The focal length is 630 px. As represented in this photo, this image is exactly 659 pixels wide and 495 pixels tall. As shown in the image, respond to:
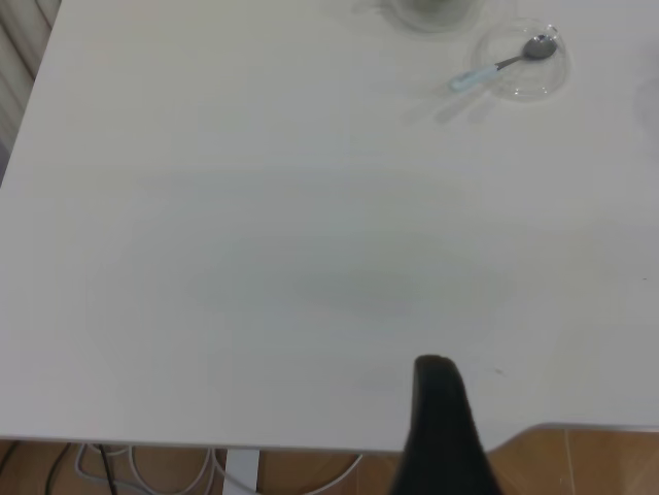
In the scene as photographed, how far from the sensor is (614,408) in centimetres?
44.3

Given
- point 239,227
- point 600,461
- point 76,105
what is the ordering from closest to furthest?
point 239,227, point 76,105, point 600,461

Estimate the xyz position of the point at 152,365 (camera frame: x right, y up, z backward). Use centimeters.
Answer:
(-13.3, -8.0, -46.0)

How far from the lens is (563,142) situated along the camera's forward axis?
21.50 inches

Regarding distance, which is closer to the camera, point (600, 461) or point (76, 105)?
point (76, 105)

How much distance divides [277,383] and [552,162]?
29.5 cm

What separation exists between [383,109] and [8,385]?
371 mm

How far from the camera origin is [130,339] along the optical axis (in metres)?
0.468

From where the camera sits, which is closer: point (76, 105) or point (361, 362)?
point (361, 362)

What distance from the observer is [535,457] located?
4.138 feet

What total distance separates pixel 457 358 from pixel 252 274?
0.551 feet

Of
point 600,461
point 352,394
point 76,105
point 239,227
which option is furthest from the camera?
point 600,461

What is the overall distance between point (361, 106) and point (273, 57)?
9.9 centimetres

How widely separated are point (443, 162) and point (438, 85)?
8.4cm

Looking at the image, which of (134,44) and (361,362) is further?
(134,44)

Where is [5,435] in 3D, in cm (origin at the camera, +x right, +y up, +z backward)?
(-22.7, -12.4, -43.8)

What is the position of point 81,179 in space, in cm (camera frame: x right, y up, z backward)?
(-21.2, 6.3, -52.9)

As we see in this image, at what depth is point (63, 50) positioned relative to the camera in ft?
1.943

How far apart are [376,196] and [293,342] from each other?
0.469ft

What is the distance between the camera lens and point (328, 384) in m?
0.453

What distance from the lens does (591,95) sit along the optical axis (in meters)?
0.569

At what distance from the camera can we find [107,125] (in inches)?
21.83

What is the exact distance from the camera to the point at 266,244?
50.3 cm
